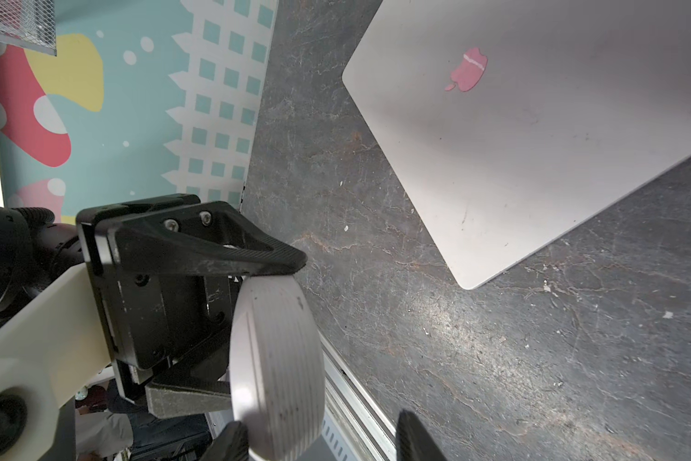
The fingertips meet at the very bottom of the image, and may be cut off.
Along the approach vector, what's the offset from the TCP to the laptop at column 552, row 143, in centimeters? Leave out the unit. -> 18.9
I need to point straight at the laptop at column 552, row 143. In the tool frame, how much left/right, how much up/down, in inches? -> 7.0 to the right and 2.4 up
